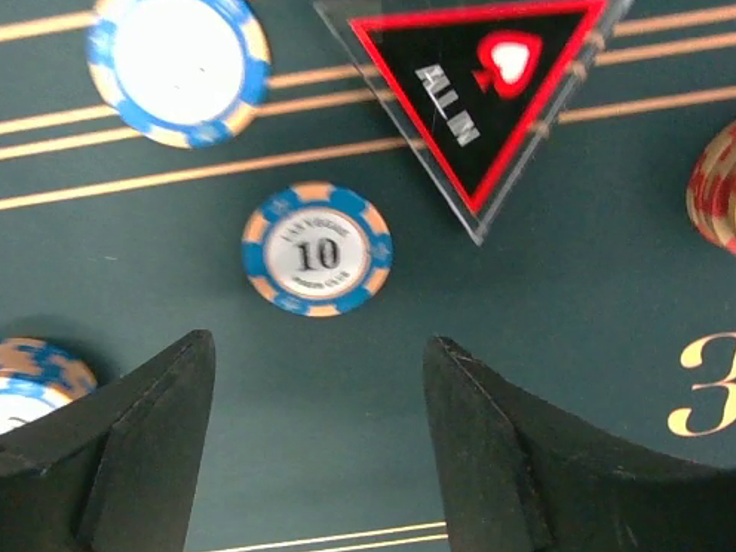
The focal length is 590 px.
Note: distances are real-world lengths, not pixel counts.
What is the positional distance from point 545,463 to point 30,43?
13.6 cm

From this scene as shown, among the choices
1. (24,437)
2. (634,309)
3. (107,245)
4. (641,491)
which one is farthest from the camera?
(634,309)

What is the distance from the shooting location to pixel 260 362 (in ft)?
0.58

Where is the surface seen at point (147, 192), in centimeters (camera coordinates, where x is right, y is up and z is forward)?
(-5.7, 2.2, 14.8)

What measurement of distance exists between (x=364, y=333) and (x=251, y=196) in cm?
5.4

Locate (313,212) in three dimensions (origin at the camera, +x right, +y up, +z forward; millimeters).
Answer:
(-14, 16, 152)

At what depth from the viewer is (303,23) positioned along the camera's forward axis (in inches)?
5.18

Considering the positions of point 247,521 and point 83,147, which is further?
point 247,521

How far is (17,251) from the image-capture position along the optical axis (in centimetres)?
15.2

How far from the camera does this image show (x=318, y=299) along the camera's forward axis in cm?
16.4

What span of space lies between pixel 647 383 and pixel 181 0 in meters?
0.18

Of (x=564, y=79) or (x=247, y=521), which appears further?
(x=247, y=521)

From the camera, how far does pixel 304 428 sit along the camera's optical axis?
193 mm

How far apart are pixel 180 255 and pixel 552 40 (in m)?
0.11

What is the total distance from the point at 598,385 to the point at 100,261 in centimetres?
15.9

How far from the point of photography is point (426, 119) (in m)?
0.14

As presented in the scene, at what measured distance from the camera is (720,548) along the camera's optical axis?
0.150 feet

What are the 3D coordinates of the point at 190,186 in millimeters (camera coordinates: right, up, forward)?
(-46, 23, 148)

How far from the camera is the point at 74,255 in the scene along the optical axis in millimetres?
154

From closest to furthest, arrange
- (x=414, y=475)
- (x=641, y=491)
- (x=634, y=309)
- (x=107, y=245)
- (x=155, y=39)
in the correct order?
(x=641, y=491) → (x=155, y=39) → (x=107, y=245) → (x=634, y=309) → (x=414, y=475)

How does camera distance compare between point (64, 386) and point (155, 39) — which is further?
point (64, 386)

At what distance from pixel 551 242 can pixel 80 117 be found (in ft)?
0.42

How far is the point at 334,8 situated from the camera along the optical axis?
5.13 inches
